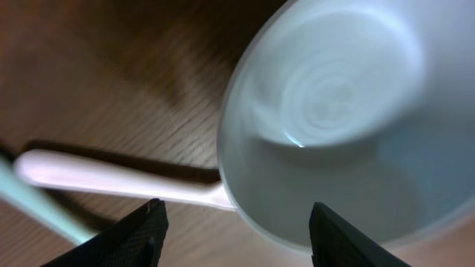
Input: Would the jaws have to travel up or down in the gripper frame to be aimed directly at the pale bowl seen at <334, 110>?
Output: It's up in the gripper's frame.
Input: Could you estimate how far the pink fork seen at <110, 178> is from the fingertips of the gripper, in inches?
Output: I estimate 3.4in.
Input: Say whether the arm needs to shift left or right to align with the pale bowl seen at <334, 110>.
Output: I'm going with right.
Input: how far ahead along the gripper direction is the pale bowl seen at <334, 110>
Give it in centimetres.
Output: 5.2cm along the approach axis.
